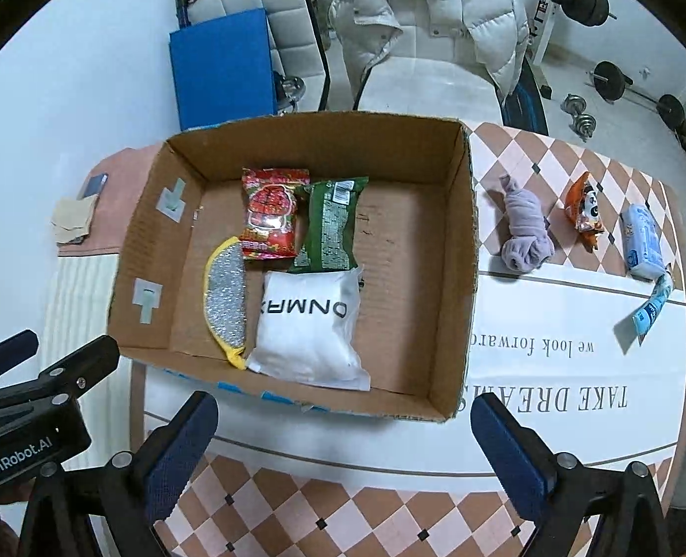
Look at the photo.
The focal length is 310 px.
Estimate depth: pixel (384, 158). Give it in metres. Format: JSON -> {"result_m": 0.313}
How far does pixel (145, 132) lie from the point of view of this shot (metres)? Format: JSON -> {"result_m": 0.643}
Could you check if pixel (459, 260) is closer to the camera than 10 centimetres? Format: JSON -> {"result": false}
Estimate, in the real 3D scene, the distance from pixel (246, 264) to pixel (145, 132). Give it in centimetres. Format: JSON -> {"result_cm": 65.4}
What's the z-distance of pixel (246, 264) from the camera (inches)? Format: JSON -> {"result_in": 13.8}
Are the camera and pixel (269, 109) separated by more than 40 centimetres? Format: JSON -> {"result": true}
